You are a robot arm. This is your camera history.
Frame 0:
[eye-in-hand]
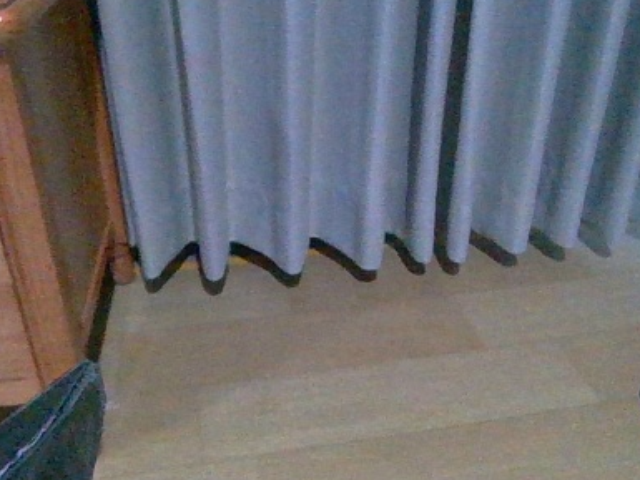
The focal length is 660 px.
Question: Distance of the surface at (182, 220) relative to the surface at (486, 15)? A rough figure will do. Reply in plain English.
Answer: Between the surface at (486, 15) and the surface at (182, 220), the distance is 530 mm.

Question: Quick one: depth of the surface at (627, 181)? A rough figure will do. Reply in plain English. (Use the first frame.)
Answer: Seen from the camera, the surface at (627, 181) lies at a depth of 1060 mm.

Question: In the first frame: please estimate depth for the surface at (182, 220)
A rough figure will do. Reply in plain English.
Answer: The distance from the camera to the surface at (182, 220) is 1026 mm.

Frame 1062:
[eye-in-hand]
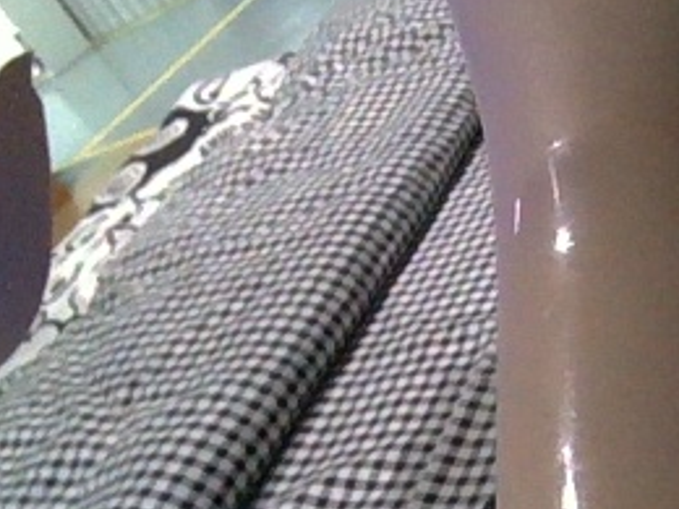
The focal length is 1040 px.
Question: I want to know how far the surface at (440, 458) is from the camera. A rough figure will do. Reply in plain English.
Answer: The depth of the surface at (440, 458) is 880 mm.

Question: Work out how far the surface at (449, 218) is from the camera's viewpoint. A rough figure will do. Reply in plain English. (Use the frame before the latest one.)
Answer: From the look of it, the surface at (449, 218) is 1049 mm from the camera.

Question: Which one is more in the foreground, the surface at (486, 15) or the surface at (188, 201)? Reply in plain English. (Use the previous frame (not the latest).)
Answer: Depth-wise, of the surface at (486, 15) and the surface at (188, 201), the nearer is the surface at (486, 15).

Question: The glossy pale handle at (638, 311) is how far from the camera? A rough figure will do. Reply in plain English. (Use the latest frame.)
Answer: The glossy pale handle at (638, 311) appears at a camera distance of 71 mm.

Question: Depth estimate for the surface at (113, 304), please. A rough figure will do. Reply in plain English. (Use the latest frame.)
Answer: The z-distance from the camera to the surface at (113, 304) is 1423 mm.

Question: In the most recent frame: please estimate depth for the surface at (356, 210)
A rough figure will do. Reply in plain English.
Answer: The image puts the surface at (356, 210) at a depth of 1241 mm.

